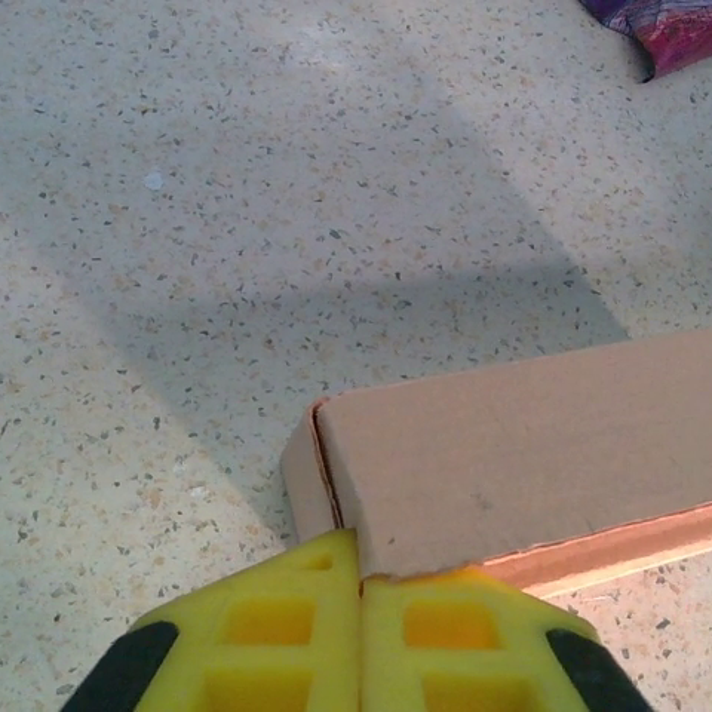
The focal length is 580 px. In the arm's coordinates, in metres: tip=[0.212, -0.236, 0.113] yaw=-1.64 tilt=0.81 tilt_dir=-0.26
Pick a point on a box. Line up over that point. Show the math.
Box: pixel (579, 467)
Going straight down, the gripper lands at: (301, 555)
Offset right in the image ≈ 0.037 m
Offset up in the image ≈ 0.017 m
Image right, in the arm's axes = (cos(yaw), sin(yaw)) = (cos(-1.64), sin(-1.64)) = (-0.069, -0.998)
Image up, in the arm's axes = (-sin(yaw), cos(yaw)) = (0.998, -0.069)
Move = offset right * image right + offset up * image up = 0.037 * (-0.069, -0.998) + 0.017 * (0.998, -0.069) = (0.014, -0.038) m
Target = tip + move = (0.212, -0.236) + (0.014, -0.038) = (0.226, -0.274) m
Length of the move = sqrt(0.014^2 + (-0.038)^2) = 0.040 m
Lined up to begin with (within 0.02 m)? 0.040 >= 0.02, so no
